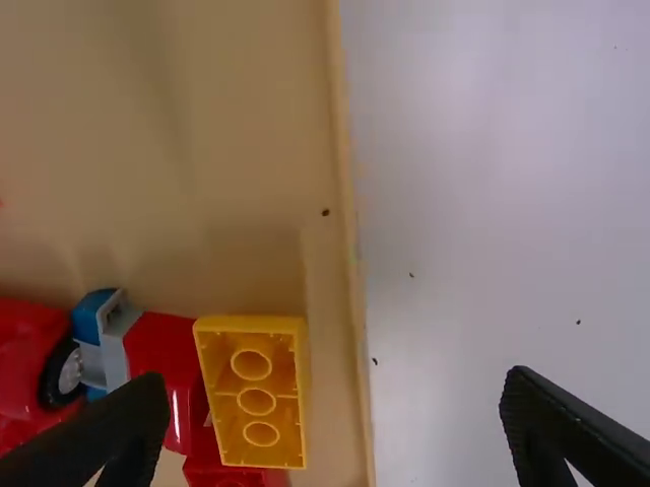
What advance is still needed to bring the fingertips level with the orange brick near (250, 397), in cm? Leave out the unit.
3.0
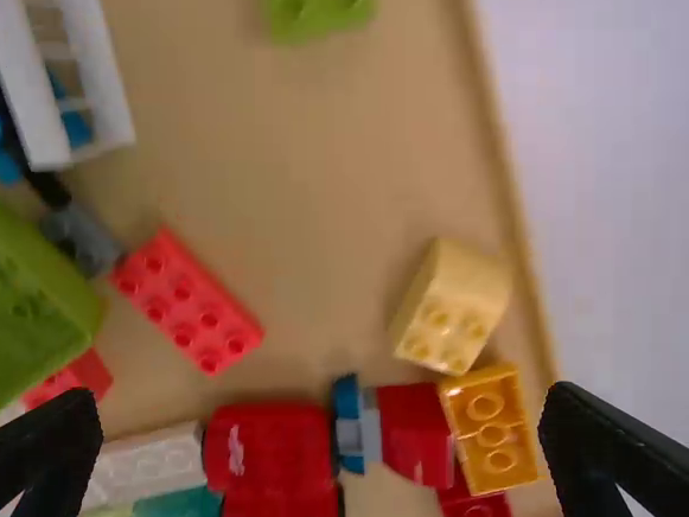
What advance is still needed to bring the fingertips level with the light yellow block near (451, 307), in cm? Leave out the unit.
7.7
